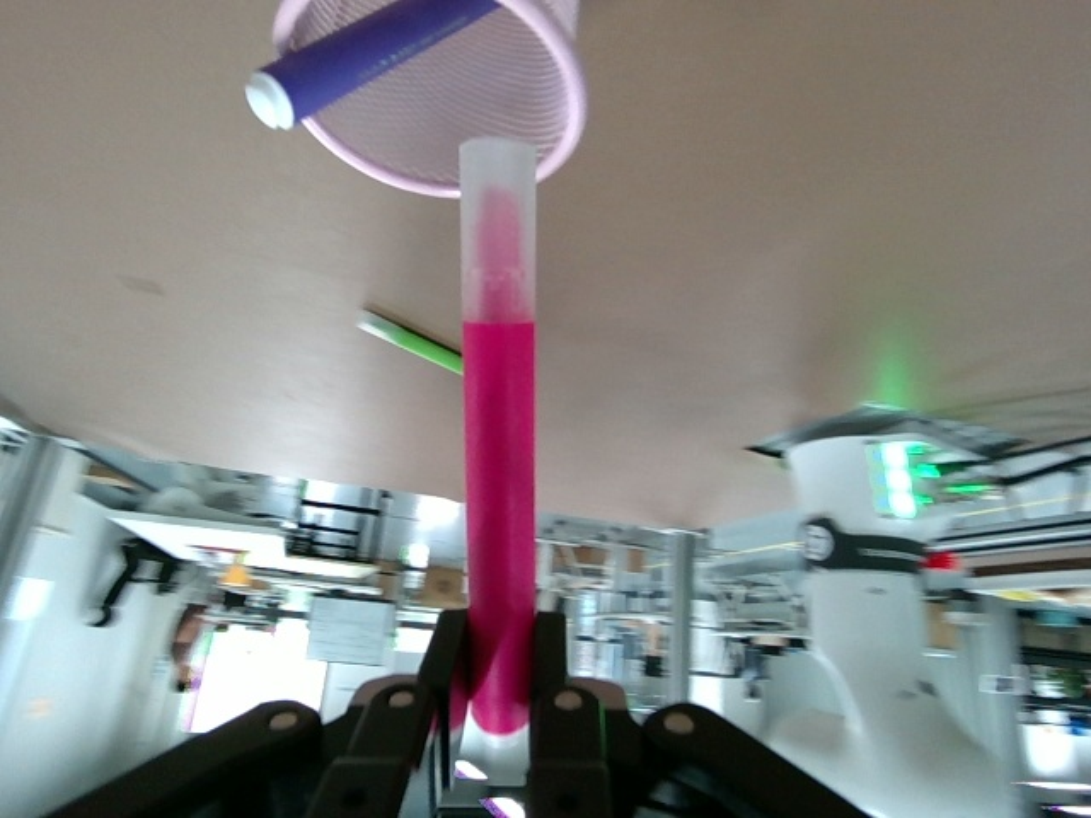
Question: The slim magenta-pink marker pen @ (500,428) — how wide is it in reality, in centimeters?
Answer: 1.4 cm

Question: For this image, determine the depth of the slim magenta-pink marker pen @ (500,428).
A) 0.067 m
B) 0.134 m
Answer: B) 0.134 m

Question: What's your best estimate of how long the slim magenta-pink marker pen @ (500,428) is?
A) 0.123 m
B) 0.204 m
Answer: A) 0.123 m

